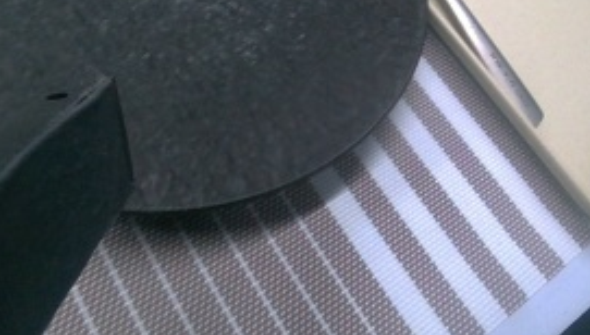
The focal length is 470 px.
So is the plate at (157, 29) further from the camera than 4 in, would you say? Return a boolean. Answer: true
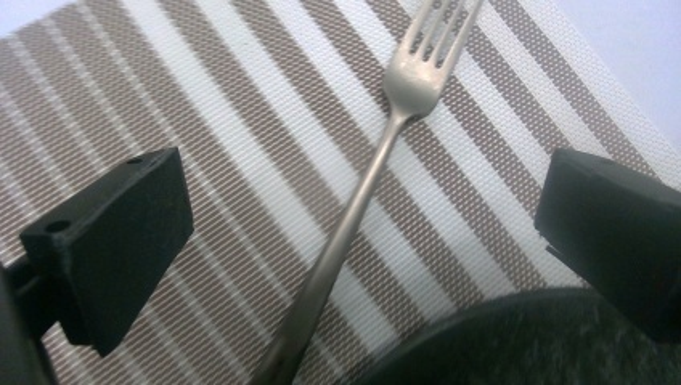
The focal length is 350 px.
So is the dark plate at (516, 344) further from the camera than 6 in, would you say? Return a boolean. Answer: false
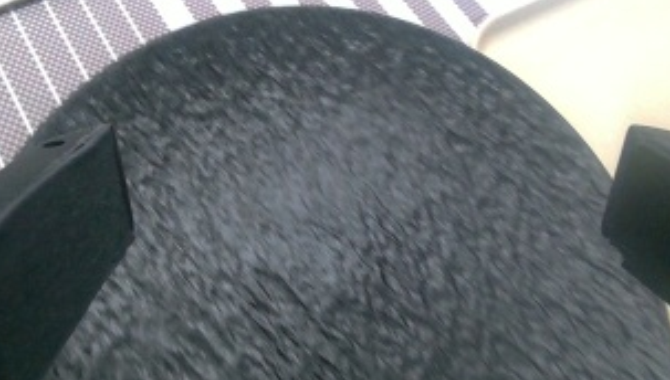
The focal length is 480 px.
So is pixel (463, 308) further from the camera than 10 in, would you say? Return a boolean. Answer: false
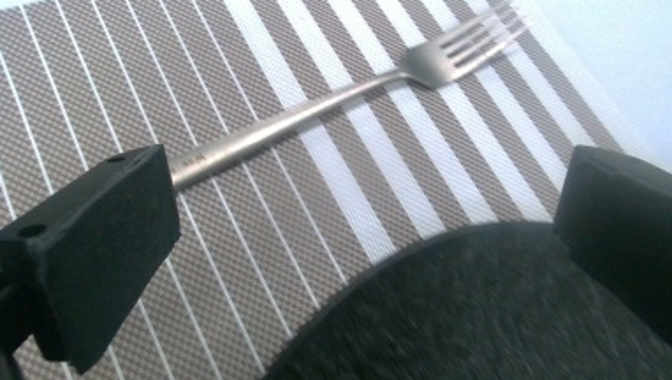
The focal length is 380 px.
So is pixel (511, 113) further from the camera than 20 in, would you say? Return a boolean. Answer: false
